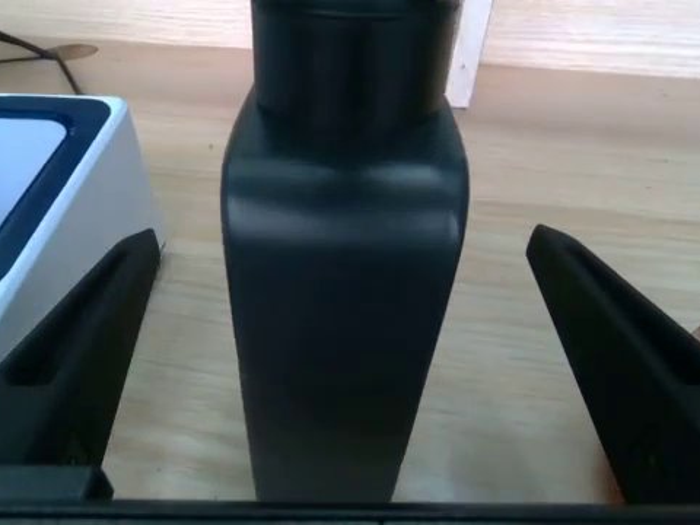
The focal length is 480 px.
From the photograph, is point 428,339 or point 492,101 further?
point 492,101

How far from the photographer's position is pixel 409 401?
0.275 ft

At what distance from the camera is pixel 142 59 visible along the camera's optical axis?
0.399 metres

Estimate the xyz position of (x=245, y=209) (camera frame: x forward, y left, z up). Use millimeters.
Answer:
(63, 14, 7)

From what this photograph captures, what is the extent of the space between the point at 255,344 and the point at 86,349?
0.030 meters

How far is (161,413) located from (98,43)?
0.416 meters

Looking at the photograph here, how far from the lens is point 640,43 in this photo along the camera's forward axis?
375 millimetres

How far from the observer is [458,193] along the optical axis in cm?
6.5

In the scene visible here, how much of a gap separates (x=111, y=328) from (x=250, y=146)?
0.158ft

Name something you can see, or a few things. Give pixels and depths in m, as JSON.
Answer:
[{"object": "black bottle", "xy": [343, 292], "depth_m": 0.069}]

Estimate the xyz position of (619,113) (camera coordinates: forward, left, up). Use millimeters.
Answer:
(339, -181, 101)

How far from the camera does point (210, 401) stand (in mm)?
151

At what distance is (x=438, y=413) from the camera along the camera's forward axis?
0.503ft

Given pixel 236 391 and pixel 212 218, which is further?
pixel 212 218

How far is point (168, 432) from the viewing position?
0.466ft

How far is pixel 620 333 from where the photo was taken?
9.2 cm

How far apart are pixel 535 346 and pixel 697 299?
3.07 inches

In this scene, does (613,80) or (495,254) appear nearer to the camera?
(495,254)
